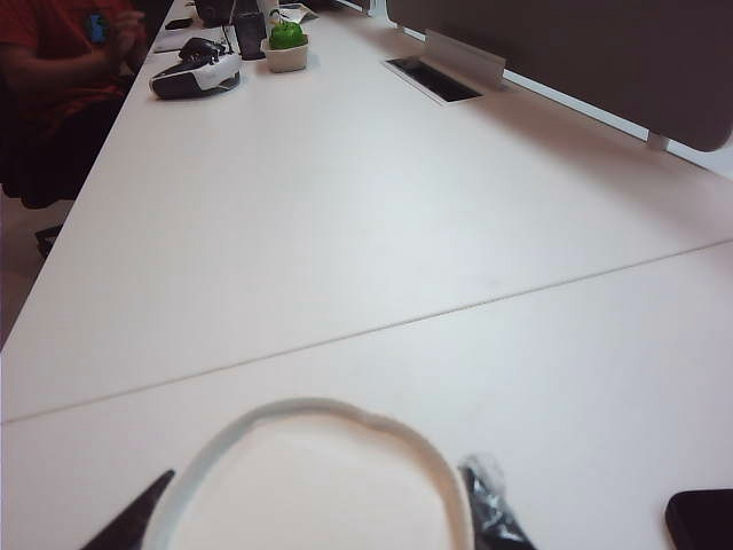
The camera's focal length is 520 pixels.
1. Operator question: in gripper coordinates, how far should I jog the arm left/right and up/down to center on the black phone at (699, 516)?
16.3 cm right, 14.8 cm down
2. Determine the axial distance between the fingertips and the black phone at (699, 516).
About 9.3 cm
